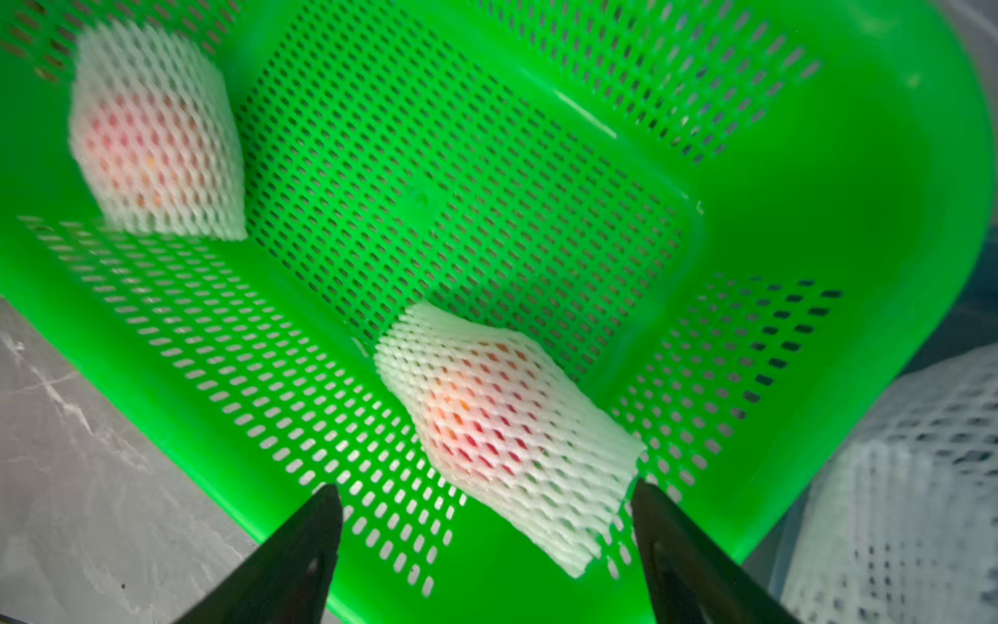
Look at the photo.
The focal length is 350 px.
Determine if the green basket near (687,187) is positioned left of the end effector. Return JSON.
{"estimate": false}
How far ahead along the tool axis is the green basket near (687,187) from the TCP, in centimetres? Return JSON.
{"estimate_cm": 14.2}
